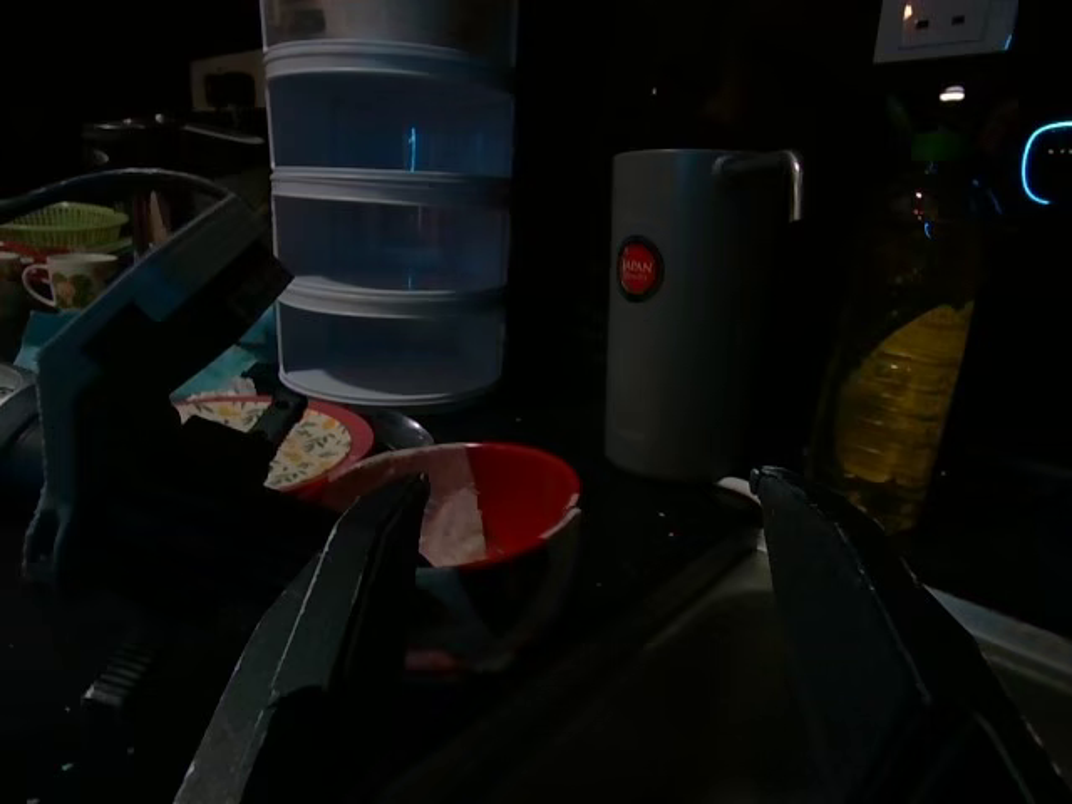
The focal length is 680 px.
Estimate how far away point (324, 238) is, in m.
0.605
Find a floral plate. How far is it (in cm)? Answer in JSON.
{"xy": [332, 436], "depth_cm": 53.2}
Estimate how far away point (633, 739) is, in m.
0.325
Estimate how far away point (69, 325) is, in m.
0.181
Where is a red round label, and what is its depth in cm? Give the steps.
Position in the image: (639, 258)
Endpoints: (640, 240), (640, 298)
Apparent span = 298 - 240 = 58 px
Actual span ≈ 4.1 cm
Depth = focal length × actual span / apparent span = 680 × 4.1 / 58 = 48.1 cm
